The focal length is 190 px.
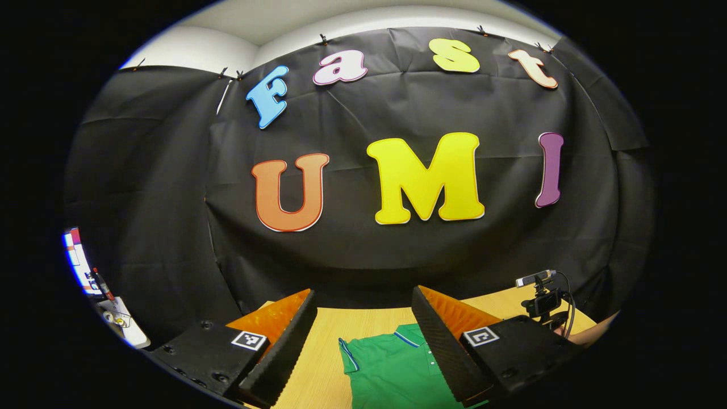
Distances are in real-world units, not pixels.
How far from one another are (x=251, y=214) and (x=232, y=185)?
149mm

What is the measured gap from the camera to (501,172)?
39.5 centimetres

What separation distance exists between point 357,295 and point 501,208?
21.26 inches

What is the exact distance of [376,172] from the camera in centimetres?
48.3

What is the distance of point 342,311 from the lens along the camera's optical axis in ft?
1.572

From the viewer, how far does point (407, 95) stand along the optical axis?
0.428 metres

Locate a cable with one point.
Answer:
(570, 295)

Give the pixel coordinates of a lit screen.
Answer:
[76,261]

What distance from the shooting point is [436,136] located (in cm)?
42.8

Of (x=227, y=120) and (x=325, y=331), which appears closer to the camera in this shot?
(x=325, y=331)

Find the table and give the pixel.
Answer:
(324,363)

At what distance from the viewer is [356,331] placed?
37.8 centimetres

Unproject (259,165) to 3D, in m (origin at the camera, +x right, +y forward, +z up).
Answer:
(-0.355, 0.532, 0.159)

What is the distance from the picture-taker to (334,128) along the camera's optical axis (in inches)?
19.70

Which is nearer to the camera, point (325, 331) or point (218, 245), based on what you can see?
point (325, 331)

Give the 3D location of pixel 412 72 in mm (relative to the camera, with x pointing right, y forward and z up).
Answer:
(153, 405, 476)

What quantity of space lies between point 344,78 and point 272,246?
69.2 centimetres

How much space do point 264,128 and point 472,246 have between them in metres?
0.814

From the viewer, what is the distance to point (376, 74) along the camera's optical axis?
0.435 meters
